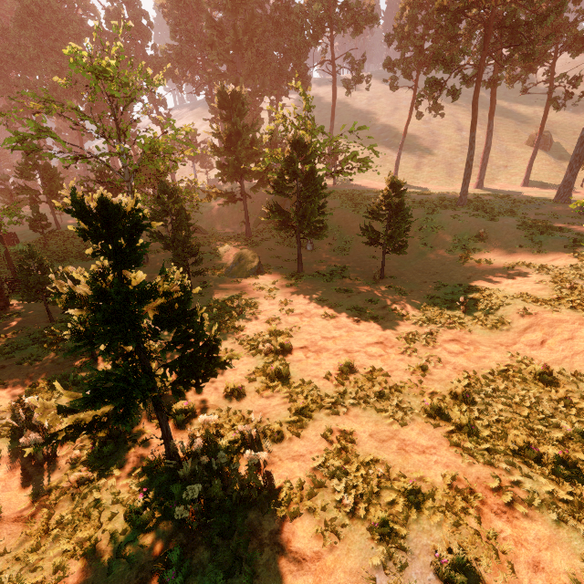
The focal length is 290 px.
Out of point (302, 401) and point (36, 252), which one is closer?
point (302, 401)

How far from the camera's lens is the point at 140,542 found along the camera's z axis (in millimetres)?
5484

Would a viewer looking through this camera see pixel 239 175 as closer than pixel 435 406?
No

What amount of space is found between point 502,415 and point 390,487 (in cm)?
410

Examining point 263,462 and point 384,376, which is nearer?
point 263,462

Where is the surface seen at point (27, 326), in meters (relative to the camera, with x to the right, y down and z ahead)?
(-12.40, 1.61, 13.70)

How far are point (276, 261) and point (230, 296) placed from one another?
7.33m

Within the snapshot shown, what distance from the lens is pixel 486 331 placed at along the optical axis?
479 inches

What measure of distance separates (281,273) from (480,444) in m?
15.4

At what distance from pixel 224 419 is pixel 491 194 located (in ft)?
112

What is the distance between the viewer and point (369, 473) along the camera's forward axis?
6.45 m

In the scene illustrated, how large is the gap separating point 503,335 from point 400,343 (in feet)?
14.0

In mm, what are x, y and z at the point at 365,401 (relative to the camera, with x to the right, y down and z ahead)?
(2144, 3210, 8523)

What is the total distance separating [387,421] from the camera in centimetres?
783

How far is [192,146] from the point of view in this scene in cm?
2080

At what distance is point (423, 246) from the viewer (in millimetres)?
23266

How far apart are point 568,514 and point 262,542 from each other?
590 centimetres

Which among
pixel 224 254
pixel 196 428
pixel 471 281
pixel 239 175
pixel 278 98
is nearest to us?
pixel 196 428

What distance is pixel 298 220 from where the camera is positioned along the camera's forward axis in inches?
705

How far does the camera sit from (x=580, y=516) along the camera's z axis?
5.57 metres

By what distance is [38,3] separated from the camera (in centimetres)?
3716

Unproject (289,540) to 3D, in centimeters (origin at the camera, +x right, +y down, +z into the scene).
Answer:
(-4, 457, 537)

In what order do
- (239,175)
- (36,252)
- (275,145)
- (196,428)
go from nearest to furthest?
(196,428)
(36,252)
(239,175)
(275,145)
